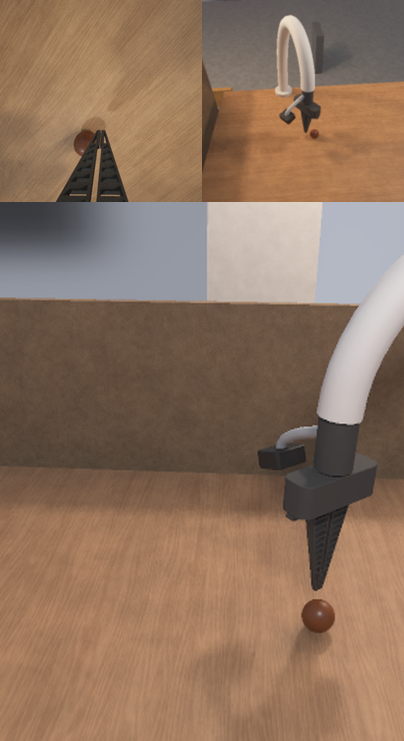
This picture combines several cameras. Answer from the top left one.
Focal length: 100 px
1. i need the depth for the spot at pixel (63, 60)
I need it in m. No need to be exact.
0.16 m
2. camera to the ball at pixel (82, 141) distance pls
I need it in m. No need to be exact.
0.15 m
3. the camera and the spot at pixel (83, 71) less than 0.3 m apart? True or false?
true
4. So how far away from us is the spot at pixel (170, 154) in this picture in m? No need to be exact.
0.19 m
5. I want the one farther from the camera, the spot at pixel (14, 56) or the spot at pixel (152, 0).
the spot at pixel (14, 56)
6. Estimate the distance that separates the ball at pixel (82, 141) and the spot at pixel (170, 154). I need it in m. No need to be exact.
0.17 m
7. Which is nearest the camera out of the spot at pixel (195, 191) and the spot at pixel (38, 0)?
the spot at pixel (38, 0)
